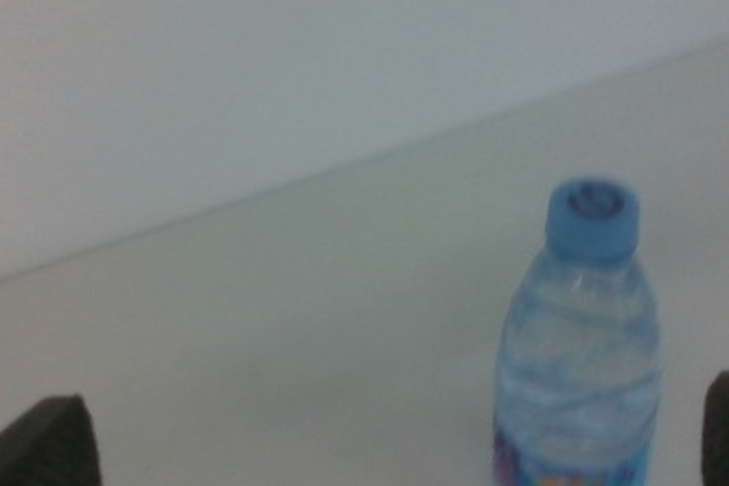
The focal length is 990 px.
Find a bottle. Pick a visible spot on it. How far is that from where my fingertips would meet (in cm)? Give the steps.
Where the fingertips would meet: pixel (412, 458), depth ≈ 11.9 cm
Bottle: pixel (581, 336), depth ≈ 34.3 cm
Forward = object depth − fingertip depth = 34.3 − 11.9 = 22.4 cm
Right of the fingertips ≈ 6.6 cm
Down from the fingertips ≈ 1.6 cm
Distance = √(forward² + right² + down²) = √(22.4² + 6.6² + 1.6²) = 23.4 cm
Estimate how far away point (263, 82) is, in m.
0.60
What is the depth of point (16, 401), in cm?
50.6
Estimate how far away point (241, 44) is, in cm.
58.1
